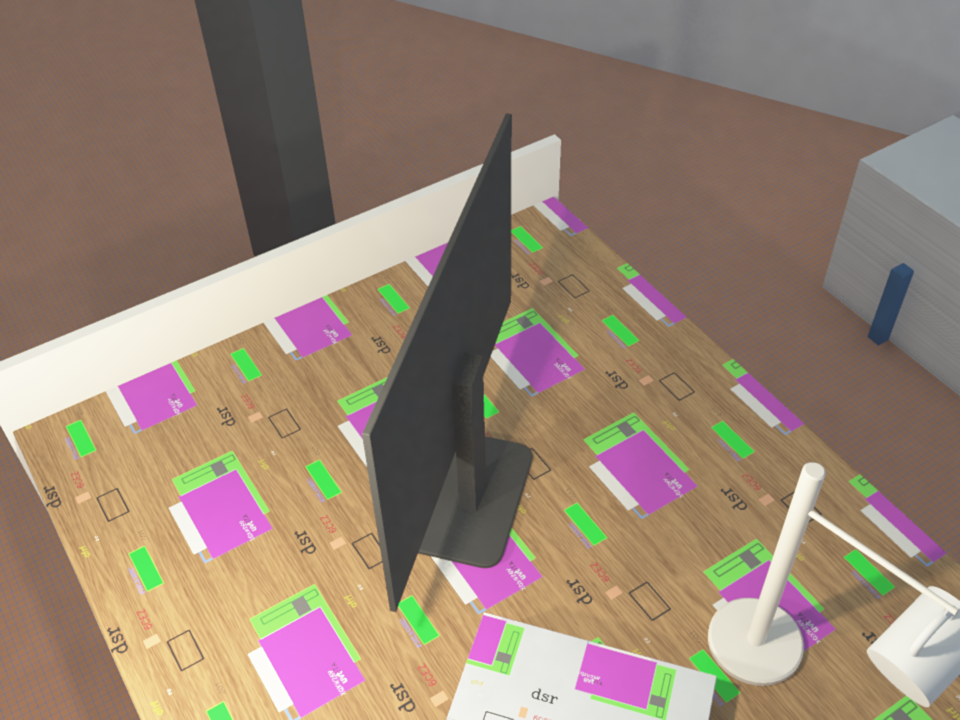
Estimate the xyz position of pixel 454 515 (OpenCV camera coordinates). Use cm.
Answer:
(-3.6, 22.1, 153.5)

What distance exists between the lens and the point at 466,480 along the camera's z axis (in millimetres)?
1488

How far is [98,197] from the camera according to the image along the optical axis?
3153 mm

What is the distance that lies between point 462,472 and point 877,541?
586 mm

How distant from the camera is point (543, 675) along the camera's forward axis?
1.321 meters

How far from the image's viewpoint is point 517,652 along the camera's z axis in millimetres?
1342

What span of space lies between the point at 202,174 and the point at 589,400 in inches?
75.86

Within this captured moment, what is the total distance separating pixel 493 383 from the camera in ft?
5.629

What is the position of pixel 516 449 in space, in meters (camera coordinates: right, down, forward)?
(0.054, 0.134, 1.613)

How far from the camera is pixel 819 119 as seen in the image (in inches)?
131.72

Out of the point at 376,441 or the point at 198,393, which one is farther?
the point at 198,393

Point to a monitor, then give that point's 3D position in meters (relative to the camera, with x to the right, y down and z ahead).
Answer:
(450,401), at (-0.037, 0.052, 1.363)

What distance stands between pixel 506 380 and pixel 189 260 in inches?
60.14

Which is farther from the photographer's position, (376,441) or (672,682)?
(672,682)

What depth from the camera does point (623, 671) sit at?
4.338ft

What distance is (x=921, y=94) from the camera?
317.7 cm

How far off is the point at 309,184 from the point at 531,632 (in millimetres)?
1387

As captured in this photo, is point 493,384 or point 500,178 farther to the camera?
point 493,384
